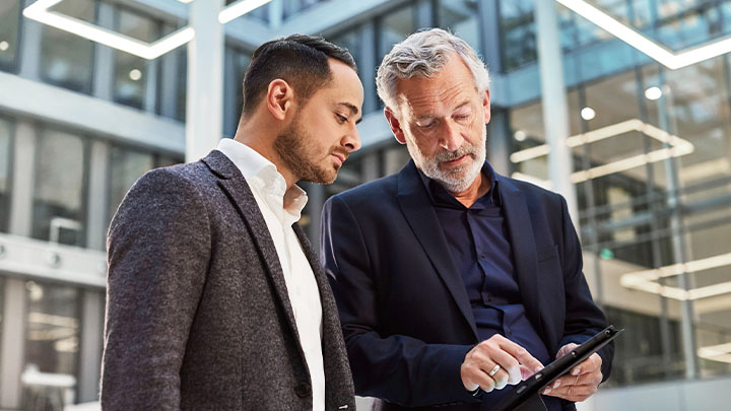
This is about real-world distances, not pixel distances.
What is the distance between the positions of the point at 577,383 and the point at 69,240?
456 inches

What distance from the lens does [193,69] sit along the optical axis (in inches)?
320

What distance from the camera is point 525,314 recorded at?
2.38 meters

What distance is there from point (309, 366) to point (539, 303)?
761 mm

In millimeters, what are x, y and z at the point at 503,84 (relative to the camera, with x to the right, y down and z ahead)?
(2079, -1826, 13523)

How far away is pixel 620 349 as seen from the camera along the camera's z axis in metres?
12.4

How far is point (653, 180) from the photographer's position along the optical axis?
495 inches

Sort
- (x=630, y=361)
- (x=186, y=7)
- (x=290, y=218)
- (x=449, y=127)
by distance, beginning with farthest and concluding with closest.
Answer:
(x=630, y=361) → (x=186, y=7) → (x=449, y=127) → (x=290, y=218)

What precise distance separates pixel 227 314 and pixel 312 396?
26 centimetres

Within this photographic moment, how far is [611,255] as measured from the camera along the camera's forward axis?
12.8 metres

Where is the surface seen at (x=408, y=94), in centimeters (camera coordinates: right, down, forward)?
(12, -31, 249)

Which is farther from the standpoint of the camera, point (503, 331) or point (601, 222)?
point (601, 222)

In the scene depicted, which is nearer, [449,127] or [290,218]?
[290,218]

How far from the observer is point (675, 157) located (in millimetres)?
12398

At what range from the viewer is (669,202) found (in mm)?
12469

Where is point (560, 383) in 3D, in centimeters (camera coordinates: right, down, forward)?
(47, 42, 214)

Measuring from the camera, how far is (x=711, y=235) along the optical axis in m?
12.0

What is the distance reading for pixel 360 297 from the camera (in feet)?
7.64

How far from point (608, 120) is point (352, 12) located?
15.4 ft

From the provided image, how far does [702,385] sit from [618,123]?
3793 millimetres

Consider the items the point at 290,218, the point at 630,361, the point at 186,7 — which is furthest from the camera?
the point at 630,361

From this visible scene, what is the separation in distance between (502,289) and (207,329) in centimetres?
97
